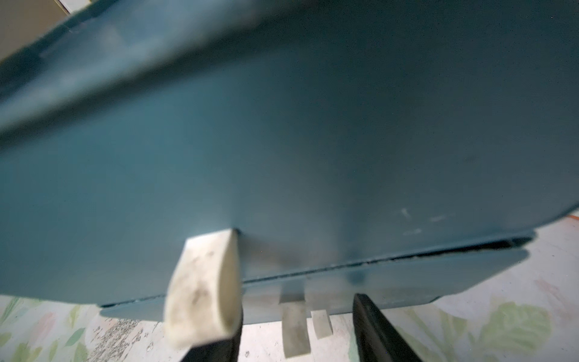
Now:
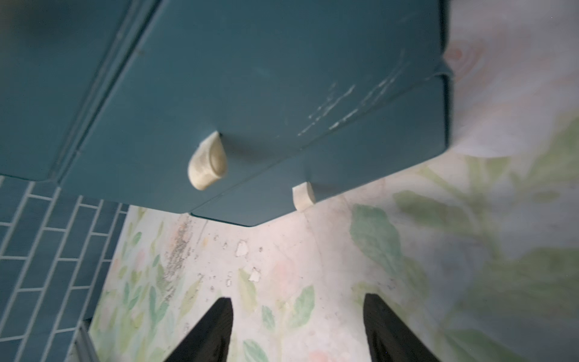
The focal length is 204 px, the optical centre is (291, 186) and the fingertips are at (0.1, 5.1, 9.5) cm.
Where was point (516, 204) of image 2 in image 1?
[473, 360]
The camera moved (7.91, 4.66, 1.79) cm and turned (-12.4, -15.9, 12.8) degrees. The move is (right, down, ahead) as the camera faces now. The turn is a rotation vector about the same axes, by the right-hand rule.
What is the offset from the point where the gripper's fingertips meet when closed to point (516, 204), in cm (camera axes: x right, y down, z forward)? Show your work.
Same point in image 1: (473, 360)
Lens distortion: small
With the camera's turn undone = (473, 360) rotated by (12.4, 15.9, -12.8) degrees = (608, 285)
Disparity in x = 608 - 516 = 92 px
Pixels from centre = 608 - 291 = 317 px
Depth = (focal length * move right - pixels from centre * move ahead) / disparity = (204 * 7.91 - 317 * 1.79) / 92 = (1613.64 - 567.43) / 92 = 1046.21 / 92 = 11.4 cm
Right of the camera = (x - centre x) * depth / focal length = (516 - 291) * 11.4 / 204 = 12.6 cm
Down from the camera = (y - centre y) * depth / focal length = (204 - 186) * 11.4 / 204 = 1.0 cm
Offset = (right, down, depth) - fingertips = (12.6, 1.0, 11.4) - (0.1, 5.1, 9.5) = (12.5, -4.1, 1.9) cm
Would the fingertips close on that exact spot? no
